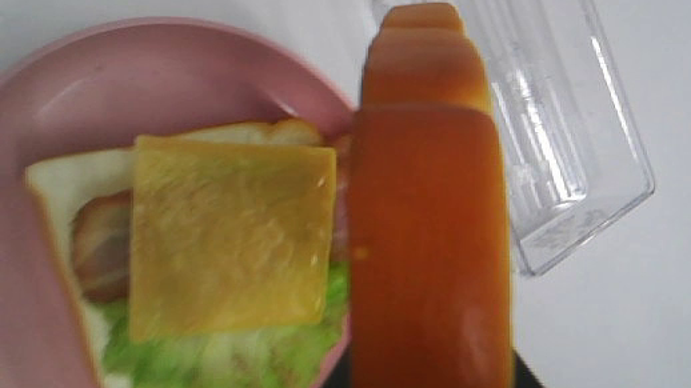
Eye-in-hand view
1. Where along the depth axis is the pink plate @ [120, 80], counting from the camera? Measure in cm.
28.7 cm.
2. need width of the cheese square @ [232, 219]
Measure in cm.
8.3 cm.
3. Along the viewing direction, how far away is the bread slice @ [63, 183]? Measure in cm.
25.8 cm.
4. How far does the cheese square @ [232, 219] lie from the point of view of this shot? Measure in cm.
28.2 cm.
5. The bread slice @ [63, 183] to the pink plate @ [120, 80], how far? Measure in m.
0.055 m.
